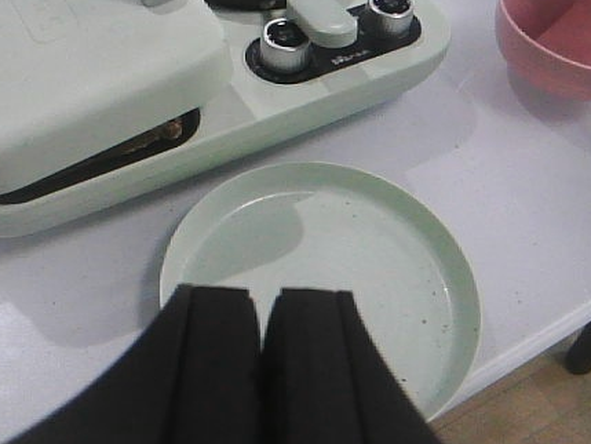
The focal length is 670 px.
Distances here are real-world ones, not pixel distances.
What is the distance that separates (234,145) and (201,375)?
1.106 feet

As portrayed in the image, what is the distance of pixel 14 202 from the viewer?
35.9 cm

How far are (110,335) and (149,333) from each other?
304 millimetres

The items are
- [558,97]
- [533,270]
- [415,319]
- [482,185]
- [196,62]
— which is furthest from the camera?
[558,97]

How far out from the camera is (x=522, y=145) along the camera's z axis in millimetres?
508

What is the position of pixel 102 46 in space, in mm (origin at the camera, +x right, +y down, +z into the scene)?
(-104, -95, 358)

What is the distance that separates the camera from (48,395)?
0.365m

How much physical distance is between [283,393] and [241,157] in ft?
1.193

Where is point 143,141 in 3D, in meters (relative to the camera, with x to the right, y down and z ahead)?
(-0.087, -0.046, 0.384)

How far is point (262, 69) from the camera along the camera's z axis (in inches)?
17.16

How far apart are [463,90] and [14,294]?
0.361 m

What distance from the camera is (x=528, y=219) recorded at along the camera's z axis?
46.8cm

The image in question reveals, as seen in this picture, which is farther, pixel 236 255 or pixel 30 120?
pixel 236 255

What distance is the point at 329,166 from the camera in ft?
1.468

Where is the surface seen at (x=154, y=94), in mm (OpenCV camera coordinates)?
(-75, -68, 355)

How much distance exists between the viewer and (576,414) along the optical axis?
121.2 centimetres

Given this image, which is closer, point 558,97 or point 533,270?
point 533,270

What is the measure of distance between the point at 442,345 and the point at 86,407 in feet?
1.124

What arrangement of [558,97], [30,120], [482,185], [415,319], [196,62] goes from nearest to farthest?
[30,120] → [196,62] → [415,319] → [482,185] → [558,97]

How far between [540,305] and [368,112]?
7.21 inches

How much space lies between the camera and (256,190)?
44.1cm

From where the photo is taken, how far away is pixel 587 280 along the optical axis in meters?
0.446
